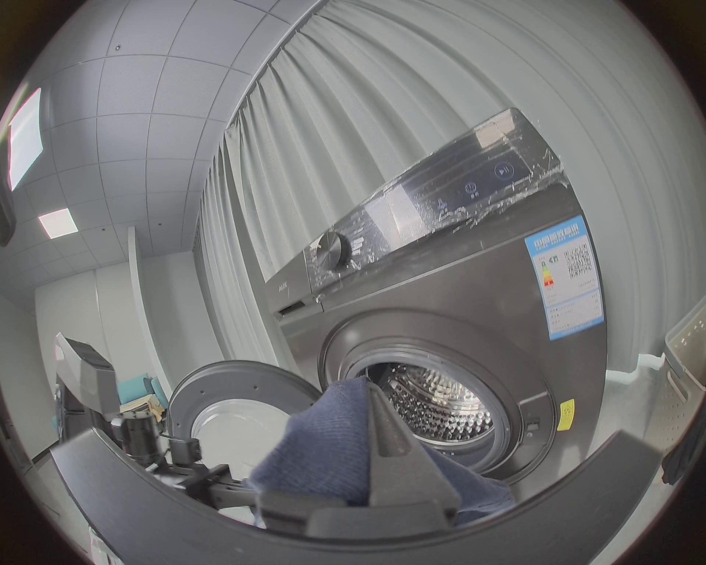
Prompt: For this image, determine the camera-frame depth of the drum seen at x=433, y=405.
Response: 50.6 centimetres

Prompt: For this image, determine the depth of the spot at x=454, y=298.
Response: 20.2 centimetres

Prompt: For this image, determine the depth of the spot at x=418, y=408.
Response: 49.5 centimetres

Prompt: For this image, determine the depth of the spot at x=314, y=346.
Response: 40.1 centimetres

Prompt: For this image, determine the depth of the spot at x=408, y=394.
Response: 56.4 centimetres

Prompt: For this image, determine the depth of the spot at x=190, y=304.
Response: 313.6 centimetres

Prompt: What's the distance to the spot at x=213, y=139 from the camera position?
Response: 154.2 centimetres

